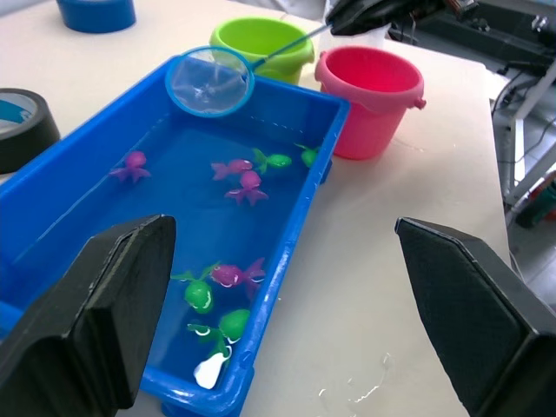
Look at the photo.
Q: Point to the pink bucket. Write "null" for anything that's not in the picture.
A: (368, 101)
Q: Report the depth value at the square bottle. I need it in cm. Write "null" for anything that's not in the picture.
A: null
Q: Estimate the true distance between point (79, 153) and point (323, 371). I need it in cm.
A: 25.0 centimeters
